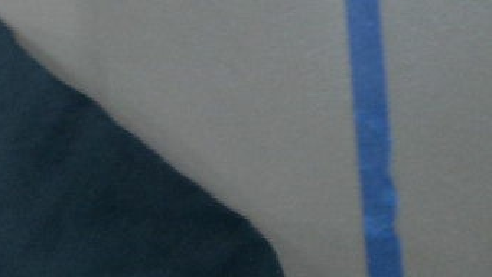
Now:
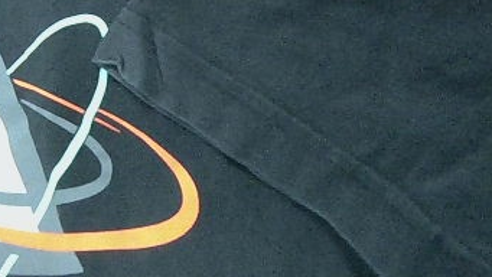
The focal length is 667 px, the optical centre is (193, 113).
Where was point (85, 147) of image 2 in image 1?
out of view
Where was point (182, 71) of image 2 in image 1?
out of view
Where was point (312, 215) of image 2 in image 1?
out of view
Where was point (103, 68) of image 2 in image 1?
out of view
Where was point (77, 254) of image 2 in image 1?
out of view
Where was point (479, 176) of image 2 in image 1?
out of view
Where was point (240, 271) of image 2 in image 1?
out of view
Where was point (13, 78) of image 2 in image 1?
out of view
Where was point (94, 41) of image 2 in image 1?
out of view
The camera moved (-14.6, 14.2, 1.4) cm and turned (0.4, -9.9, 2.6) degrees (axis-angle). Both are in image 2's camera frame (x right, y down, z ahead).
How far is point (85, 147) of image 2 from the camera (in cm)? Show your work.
In image 1: out of view, so can't triangulate
Depth by eye: about 27.0 cm
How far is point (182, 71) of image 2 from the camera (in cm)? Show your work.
In image 1: out of view, so can't triangulate
Depth by eye: about 25.1 cm
